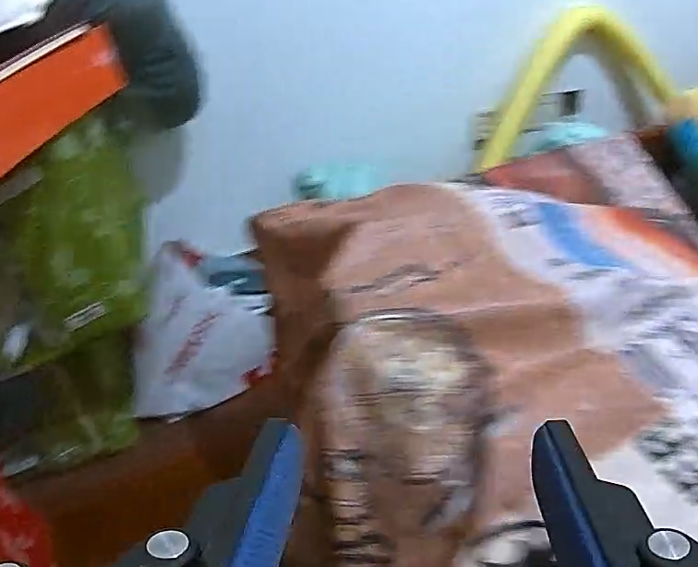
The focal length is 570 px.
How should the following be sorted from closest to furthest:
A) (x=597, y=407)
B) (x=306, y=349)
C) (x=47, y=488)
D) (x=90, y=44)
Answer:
(x=597, y=407), (x=306, y=349), (x=90, y=44), (x=47, y=488)

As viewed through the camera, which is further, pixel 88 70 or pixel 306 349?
pixel 88 70

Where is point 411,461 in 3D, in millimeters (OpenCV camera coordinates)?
(42, 125, 386)

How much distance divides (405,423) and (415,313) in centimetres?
8.8

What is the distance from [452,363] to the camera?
0.422 metres

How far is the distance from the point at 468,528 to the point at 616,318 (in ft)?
0.734

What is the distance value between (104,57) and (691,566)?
74.5 centimetres

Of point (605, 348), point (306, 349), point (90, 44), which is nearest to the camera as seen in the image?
point (605, 348)

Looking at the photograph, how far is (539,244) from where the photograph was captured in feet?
1.693

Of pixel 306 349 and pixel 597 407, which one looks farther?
pixel 306 349

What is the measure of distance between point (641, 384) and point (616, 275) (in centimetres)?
11.4

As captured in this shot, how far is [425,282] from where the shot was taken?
466 millimetres

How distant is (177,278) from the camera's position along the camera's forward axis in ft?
3.215

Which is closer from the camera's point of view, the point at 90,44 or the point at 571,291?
the point at 571,291

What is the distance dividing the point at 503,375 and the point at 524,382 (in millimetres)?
18

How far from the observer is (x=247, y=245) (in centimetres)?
130.7

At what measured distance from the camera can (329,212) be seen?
0.572 meters

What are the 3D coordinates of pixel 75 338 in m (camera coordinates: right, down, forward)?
(-0.389, 0.074, 0.737)

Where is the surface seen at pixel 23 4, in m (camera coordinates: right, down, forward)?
(-0.404, -0.336, 0.549)

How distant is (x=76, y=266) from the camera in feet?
2.268

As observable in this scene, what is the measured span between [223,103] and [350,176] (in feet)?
1.081

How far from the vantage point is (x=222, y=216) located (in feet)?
4.094

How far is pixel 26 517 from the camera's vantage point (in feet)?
2.569
